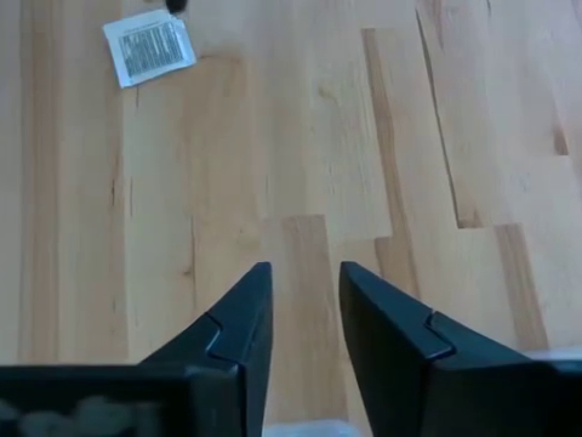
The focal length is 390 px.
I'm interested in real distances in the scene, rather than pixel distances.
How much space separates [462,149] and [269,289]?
0.233m

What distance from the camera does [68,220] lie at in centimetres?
25.9

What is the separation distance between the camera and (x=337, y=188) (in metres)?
0.269

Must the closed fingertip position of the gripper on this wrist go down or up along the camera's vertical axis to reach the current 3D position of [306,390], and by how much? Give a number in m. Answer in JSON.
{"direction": "down", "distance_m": 0.088}

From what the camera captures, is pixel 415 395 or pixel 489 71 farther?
pixel 489 71

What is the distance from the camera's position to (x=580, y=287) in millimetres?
261

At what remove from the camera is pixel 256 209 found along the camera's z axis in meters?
0.265

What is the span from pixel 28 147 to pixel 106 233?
8.6 cm

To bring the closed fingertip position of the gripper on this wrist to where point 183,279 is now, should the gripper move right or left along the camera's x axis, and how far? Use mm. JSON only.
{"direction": "left", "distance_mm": 76}

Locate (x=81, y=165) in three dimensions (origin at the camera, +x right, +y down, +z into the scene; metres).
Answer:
(-0.144, -0.036, 0.267)

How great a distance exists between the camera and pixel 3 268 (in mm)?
252

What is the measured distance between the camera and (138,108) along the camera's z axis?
0.905 ft

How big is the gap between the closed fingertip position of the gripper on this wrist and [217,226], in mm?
163

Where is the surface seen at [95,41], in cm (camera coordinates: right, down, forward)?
(-14.5, -13.0, 28.5)

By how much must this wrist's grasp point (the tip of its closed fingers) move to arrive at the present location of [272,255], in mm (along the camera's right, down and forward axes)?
(-19, 6, 150)

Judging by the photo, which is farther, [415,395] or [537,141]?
[537,141]

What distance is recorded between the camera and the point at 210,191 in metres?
0.266

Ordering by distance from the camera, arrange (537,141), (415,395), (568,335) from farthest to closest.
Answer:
(537,141), (568,335), (415,395)

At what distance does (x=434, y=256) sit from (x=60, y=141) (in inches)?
10.53

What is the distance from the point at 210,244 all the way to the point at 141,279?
0.164ft

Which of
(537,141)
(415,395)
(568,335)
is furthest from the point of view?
(537,141)

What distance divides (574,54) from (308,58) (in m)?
0.195

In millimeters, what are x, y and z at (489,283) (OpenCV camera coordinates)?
(128, 42, 260)

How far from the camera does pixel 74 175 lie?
0.870 ft

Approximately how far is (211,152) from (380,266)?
0.449 feet

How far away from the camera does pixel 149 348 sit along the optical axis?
24.5cm

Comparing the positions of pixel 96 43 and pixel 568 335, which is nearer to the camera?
pixel 568 335
